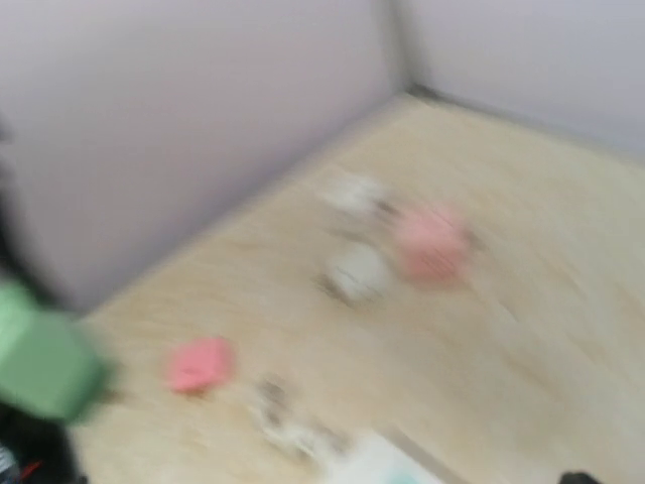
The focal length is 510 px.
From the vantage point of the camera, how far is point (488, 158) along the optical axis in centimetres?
68.3

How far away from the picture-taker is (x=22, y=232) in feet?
2.131

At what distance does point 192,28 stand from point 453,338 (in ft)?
1.726

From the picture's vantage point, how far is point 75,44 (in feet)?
1.954

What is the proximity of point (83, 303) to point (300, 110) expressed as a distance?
17.87 inches

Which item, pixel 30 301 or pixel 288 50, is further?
pixel 288 50

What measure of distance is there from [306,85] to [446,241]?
1.379 ft

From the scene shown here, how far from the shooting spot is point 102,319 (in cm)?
68.0

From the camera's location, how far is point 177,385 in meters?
0.519

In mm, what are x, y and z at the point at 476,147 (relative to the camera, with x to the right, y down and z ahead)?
(228, -136, 715)

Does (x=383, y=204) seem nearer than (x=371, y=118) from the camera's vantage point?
Yes

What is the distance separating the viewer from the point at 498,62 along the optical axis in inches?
28.25

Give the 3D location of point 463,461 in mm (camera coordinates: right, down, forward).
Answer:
(115, 172, 378)

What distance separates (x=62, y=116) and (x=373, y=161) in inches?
17.54

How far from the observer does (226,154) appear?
0.774m

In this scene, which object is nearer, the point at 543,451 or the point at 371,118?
the point at 543,451

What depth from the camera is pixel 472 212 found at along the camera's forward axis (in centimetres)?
60.8
